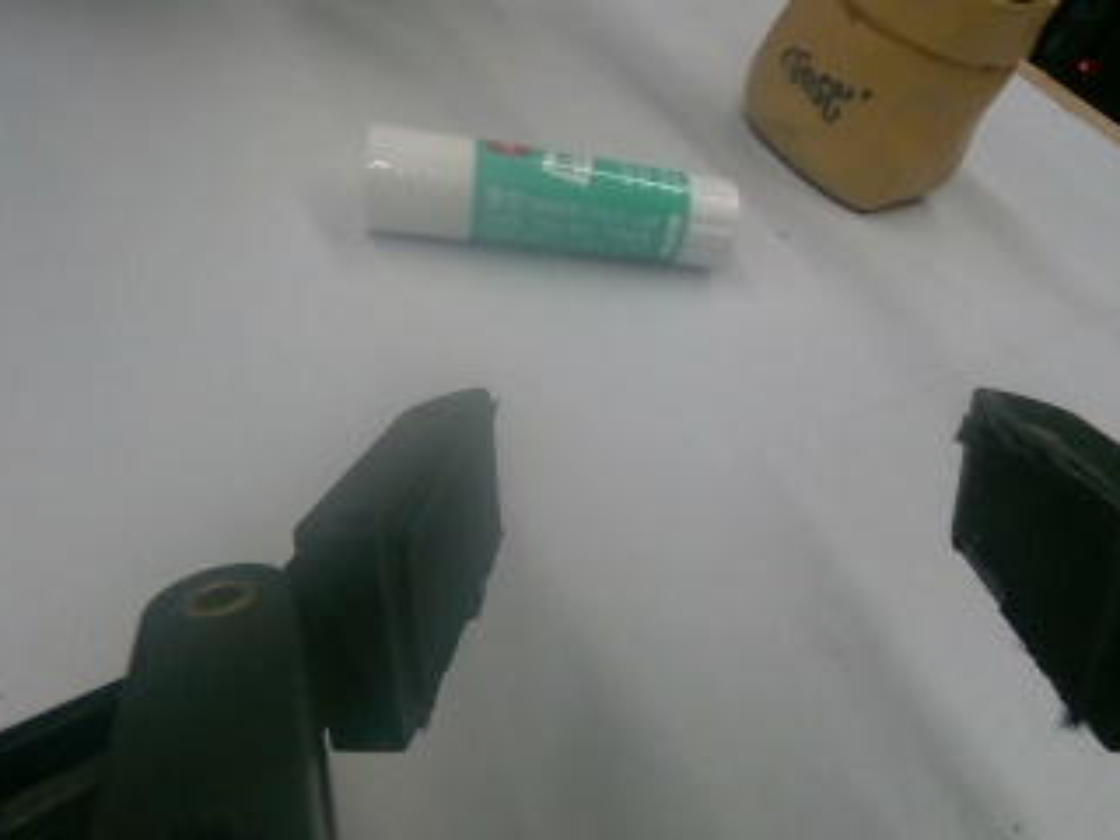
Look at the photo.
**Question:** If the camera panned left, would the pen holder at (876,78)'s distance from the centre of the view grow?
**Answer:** yes

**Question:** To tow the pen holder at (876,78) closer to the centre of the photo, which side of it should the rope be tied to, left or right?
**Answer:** left

